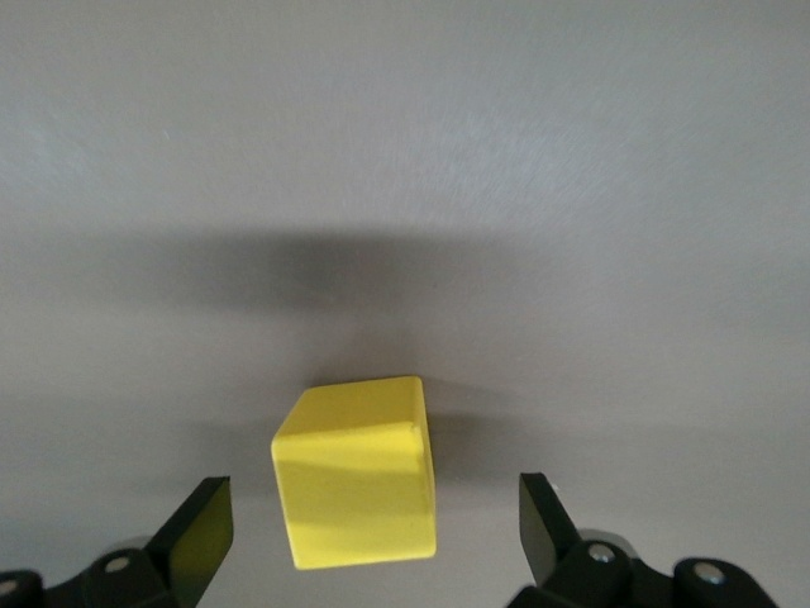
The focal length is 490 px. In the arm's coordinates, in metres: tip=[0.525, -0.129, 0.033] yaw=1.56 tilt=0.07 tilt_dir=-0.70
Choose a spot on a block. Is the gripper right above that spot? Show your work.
Block: at (358, 488)
Going straight down, the gripper lands at: (375, 484)
Gap right in the picture ≈ -0.005 m
Gap up in the picture ≈ 0.003 m
Picture right, in the arm's axes = (cos(yaw), sin(yaw)) = (cos(1.56), sin(1.56)) = (0.011, 1.000)
Picture up, in the arm's axes = (-sin(yaw), cos(yaw)) = (-1.000, 0.011)
Move = gap right * picture right + gap up * picture up = -0.005 * (0.011, 1.000) + 0.003 * (-1.000, 0.011) = (-0.003, -0.005) m
Goal = tip + move = (0.525, -0.129) + (-0.003, -0.005) = (0.522, -0.134) m
Distance to move = sqrt((-0.003)^2 + (-0.005)^2) = 0.006 m
Lined up (within 0.02 m)? 0.006 < 0.02, so yes
